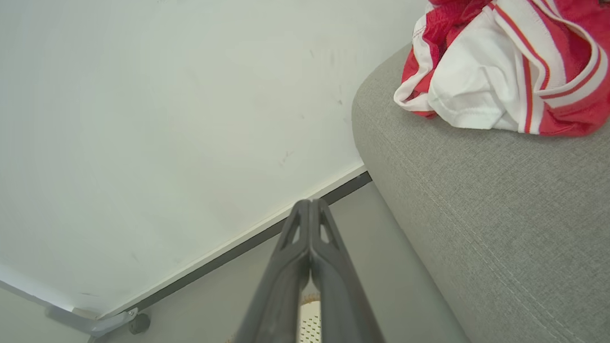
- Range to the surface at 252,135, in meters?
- roughly 0.656 meters
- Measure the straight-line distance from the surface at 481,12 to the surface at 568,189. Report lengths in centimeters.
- roughly 16.9 centimeters
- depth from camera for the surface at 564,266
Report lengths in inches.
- roughly 5.6 inches
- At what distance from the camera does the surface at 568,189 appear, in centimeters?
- roughly 16.0 centimeters
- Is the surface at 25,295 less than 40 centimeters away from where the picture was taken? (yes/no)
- no
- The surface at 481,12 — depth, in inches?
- roughly 9.4 inches
